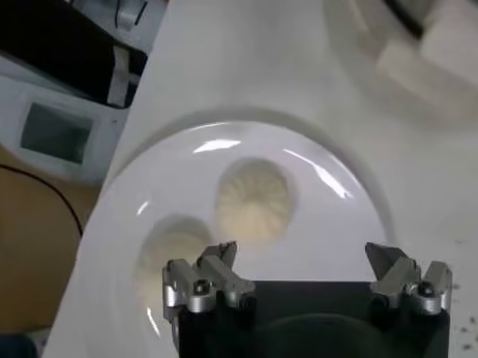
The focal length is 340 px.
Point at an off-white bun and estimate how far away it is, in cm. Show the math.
Location: (254, 209)
Edge pixels: (255, 162), (255, 243)
Apparent span = 243 - 162 = 81 px
Physical span: about 8.6 cm
Depth = focal length * physical span / apparent span = 340 * 8.6 / 81 = 36.1 cm
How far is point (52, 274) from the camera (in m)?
1.057
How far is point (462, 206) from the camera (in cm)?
39.3
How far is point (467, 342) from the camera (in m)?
0.372
